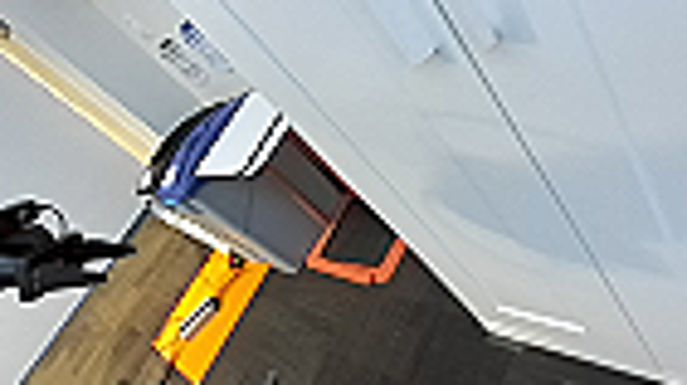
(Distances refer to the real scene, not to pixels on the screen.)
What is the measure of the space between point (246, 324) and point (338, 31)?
63.23 inches

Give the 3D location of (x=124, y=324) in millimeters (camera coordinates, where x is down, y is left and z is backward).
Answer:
(796, 1325, -2546)

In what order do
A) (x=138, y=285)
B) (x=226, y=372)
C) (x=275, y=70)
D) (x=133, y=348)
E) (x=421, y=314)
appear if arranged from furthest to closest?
(x=138, y=285)
(x=133, y=348)
(x=226, y=372)
(x=421, y=314)
(x=275, y=70)

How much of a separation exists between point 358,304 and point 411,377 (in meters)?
0.346

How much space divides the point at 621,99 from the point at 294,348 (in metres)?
1.433

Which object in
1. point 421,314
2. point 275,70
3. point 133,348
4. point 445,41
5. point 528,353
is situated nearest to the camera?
point 445,41

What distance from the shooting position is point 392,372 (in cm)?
128.0

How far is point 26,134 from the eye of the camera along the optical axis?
183.4 centimetres

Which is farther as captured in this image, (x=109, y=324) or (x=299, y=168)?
(x=109, y=324)

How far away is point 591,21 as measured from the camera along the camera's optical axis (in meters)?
0.340

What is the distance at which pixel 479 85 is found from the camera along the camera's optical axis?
46.0 cm

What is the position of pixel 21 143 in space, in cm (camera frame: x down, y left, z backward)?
(-21.2, 139.9, -182.5)

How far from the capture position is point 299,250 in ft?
5.919

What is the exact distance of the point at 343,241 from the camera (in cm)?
177.1

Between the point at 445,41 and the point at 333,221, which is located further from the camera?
the point at 333,221

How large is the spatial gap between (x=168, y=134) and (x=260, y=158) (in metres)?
0.875

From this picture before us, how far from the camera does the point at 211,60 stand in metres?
1.734

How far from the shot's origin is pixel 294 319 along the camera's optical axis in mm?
1677

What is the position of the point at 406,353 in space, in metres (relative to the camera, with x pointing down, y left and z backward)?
(0.489, -0.193, -1.291)

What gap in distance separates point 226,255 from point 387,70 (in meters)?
1.875

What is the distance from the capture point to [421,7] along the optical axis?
0.419m

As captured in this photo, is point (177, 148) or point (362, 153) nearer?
point (362, 153)

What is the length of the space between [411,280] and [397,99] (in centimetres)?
98.3
